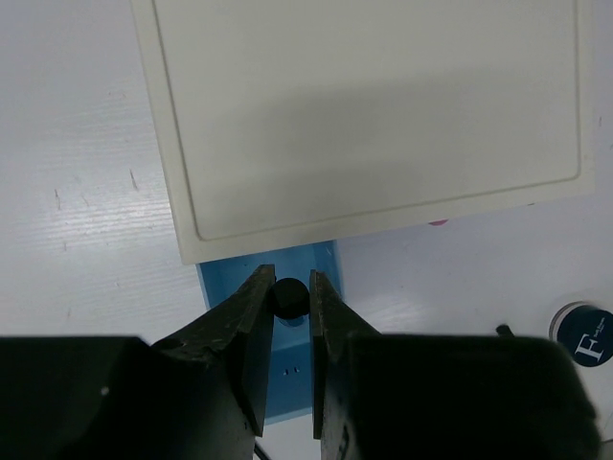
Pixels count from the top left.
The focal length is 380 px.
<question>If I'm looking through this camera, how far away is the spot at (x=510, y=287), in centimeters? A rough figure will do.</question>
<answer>39 cm.</answer>
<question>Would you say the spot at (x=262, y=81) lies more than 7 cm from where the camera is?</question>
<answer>Yes.</answer>
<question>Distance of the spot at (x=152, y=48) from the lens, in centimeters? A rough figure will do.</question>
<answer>17 cm.</answer>
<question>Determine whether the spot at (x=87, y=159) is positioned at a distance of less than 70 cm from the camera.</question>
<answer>Yes.</answer>
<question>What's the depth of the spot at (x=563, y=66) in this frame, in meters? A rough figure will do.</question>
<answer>0.20 m.</answer>
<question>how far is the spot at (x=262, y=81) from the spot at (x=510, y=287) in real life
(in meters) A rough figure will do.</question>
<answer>0.34 m.</answer>
